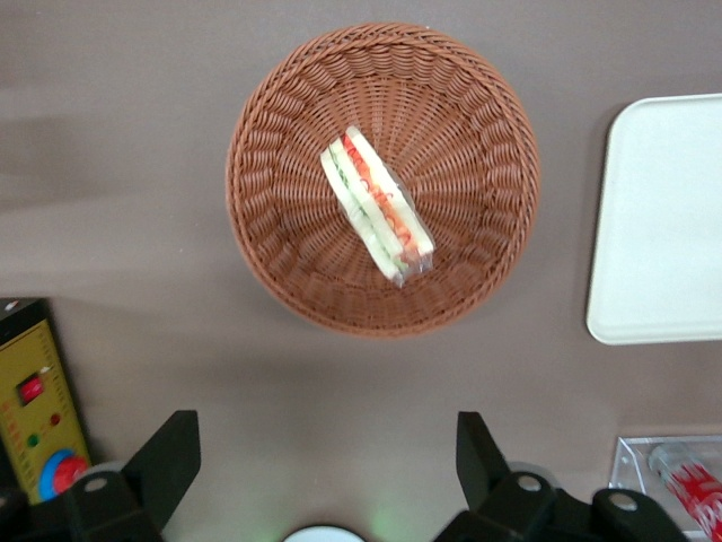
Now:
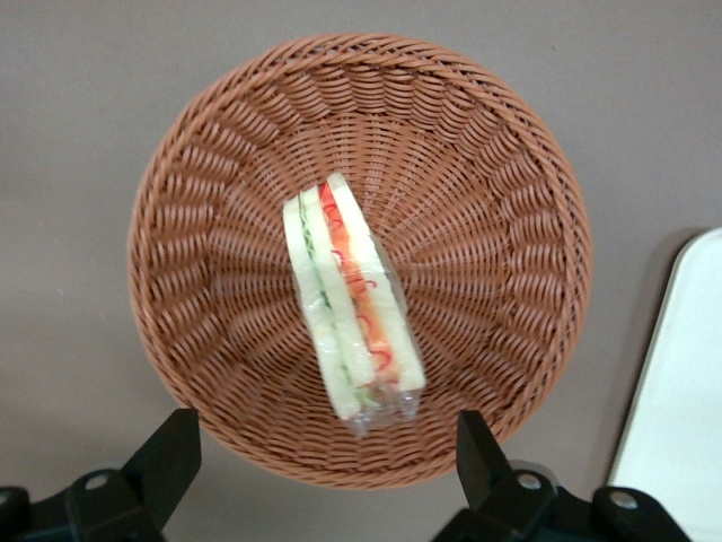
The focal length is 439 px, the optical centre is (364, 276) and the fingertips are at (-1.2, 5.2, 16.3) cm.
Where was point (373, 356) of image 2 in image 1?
[399, 237]
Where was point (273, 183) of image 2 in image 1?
[309, 142]
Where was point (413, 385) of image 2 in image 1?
[427, 249]
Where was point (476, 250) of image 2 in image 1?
[459, 157]
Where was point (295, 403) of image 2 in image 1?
[356, 291]
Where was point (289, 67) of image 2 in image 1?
[305, 62]
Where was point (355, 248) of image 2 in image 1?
[375, 175]
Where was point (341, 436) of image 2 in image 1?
[391, 305]
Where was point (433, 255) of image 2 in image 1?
[429, 168]
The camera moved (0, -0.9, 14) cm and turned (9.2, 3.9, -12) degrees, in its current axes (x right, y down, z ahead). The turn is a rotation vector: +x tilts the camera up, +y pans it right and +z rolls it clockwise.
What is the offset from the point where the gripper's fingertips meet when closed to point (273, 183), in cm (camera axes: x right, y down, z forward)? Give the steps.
Same point in image 1: (309, 142)
Lens distortion: small
With the camera's turn undone = (309, 142) rotated by (-9.2, -3.9, 12) degrees = (302, 204)
Disparity in x = 302 - 273 = 29 px
Pixels from centre = 302 - 364 = -62 px
Depth = (focal length * move right - pixels from centre * move ahead) / disparity = (439 * 0 - (-62) * 14) / 29 = (0 - (-868)) / 29 = 868 / 29 = 29.9 cm
Right of the camera = (x - centre x) * depth / focal length = (273 - 364) * 29.9 / 439 = -6.2 cm
Down from the camera = (y - centre y) * depth / focal length = (183 - 276) * 29.9 / 439 = -6.3 cm
Offset = (right, down, depth) - fingertips = (-6.2, -6.3, 29.9) - (-1.2, 5.2, 16.3) = (-5.0, -11.5, 13.6) cm
Between the fingers? no
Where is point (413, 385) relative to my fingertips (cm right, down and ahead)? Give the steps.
Same point in image 1: (427, 249)
Lens distortion: small
With the camera's turn undone = (427, 249) rotated by (-9.2, -3.9, 12) degrees = (394, 330)
Disparity in y = 330 - 385 = -55 px
Pixels from centre = 330 - 276 = 54 px
Depth = (focal length * move down - pixels from centre * move ahead) / disparity = (439 * (-0.9) - 54 * 14) / (-55) = (-395.1 - 756) / (-55) = -1151.1 / (-55) = 20.9 cm
Right of the camera = (x - centre x) * depth / focal length = (413 - 364) * 20.9 / 439 = 2.3 cm
Down from the camera = (y - centre y) * depth / focal length = (385 - 276) * 20.9 / 439 = 5.2 cm
Offset = (right, down, depth) - fingertips = (2.3, 5.2, 20.9) - (-1.2, 5.2, 16.3) = (3.5, 0.0, 4.6) cm
Between the fingers? no
